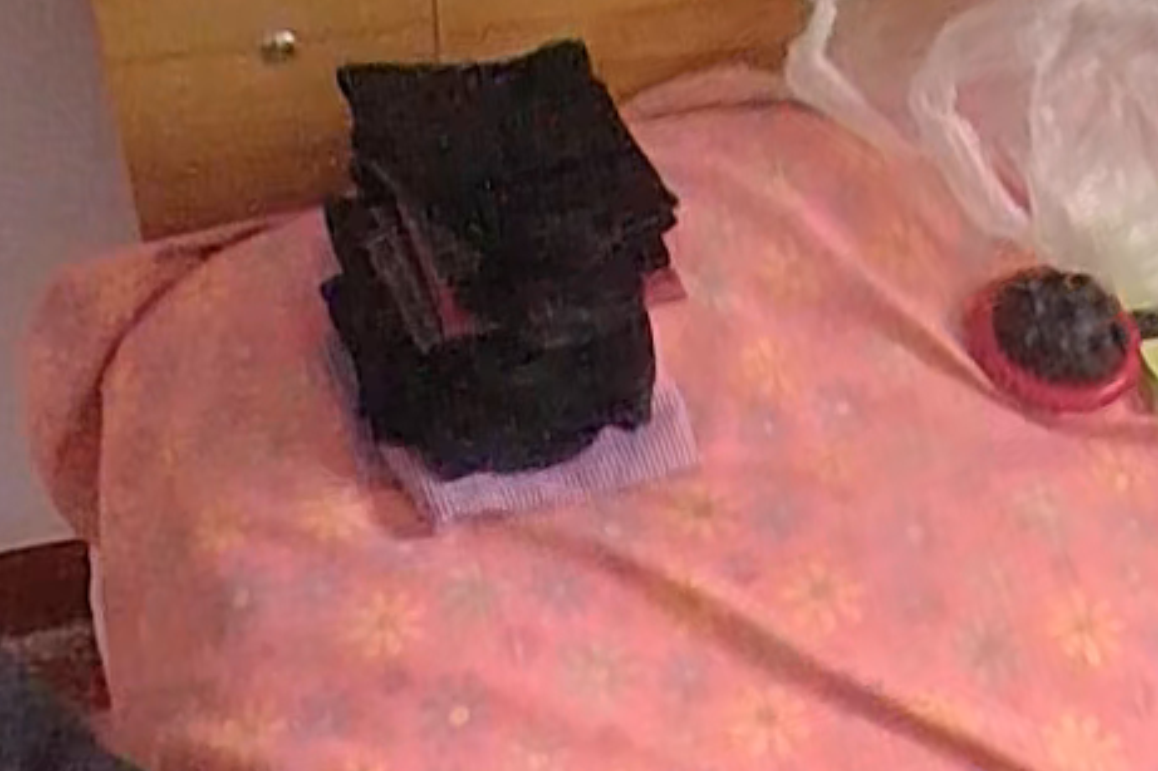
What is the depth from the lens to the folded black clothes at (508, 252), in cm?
59.3
